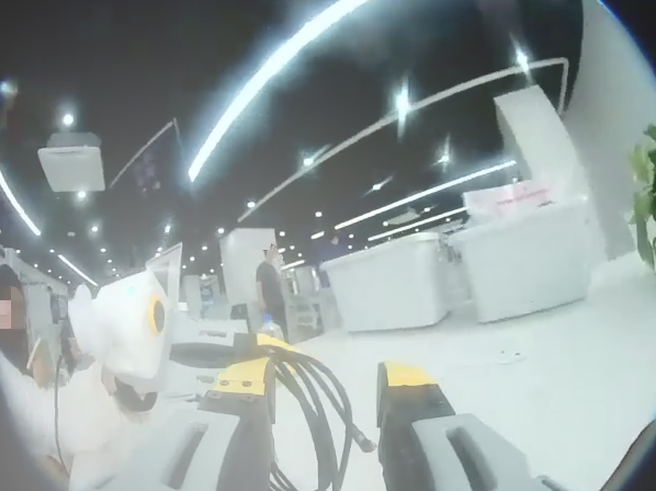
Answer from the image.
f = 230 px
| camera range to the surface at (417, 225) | 480 cm |
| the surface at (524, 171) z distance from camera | 195 cm |
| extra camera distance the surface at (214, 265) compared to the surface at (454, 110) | 250 cm |
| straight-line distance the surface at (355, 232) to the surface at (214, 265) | 338 cm |
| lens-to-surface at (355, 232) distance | 500 cm |
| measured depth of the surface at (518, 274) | 41 cm |
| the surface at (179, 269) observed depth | 72 cm |
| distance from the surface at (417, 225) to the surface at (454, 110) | 273 cm |
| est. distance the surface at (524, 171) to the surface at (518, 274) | 267 cm |
